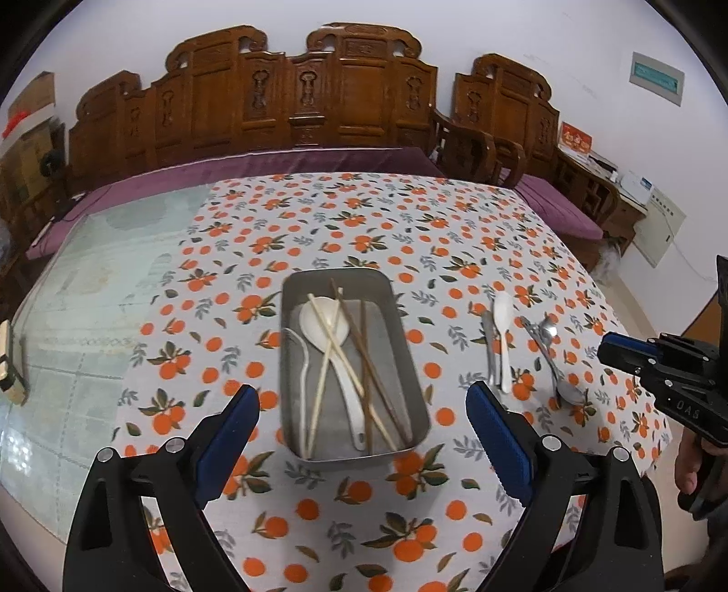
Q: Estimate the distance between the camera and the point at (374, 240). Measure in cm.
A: 45.9
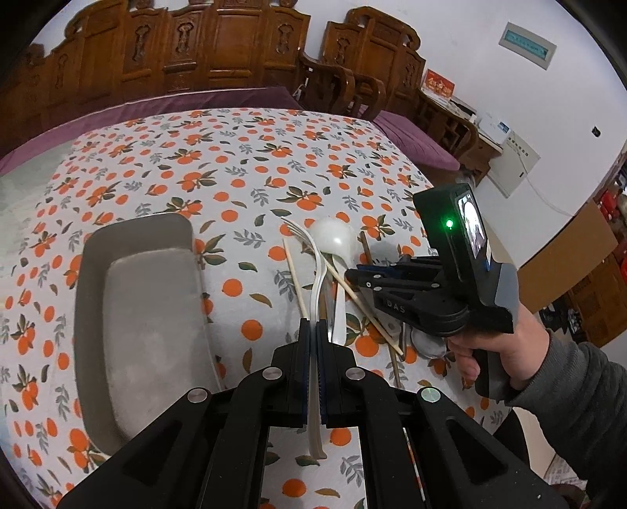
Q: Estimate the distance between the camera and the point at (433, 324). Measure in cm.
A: 15.5
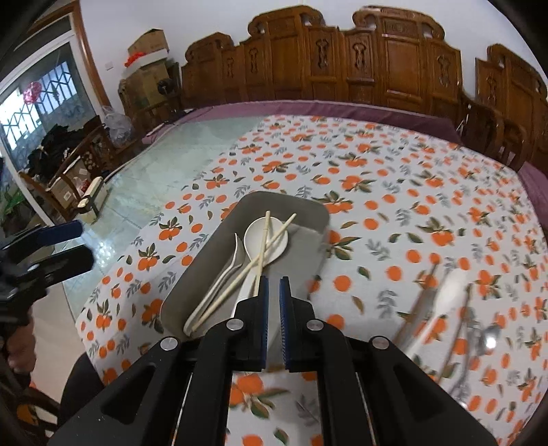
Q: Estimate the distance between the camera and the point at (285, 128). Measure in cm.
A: 54.4
